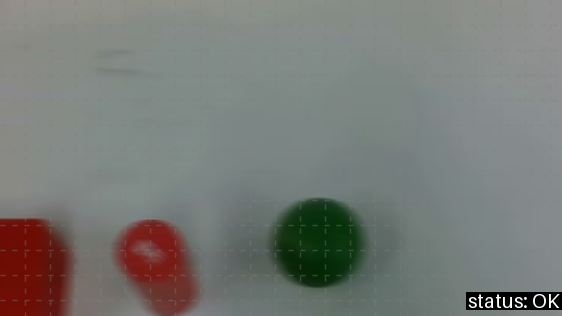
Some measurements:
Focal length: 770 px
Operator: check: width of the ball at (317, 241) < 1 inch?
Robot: No
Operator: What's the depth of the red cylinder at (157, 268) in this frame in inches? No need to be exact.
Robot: 13
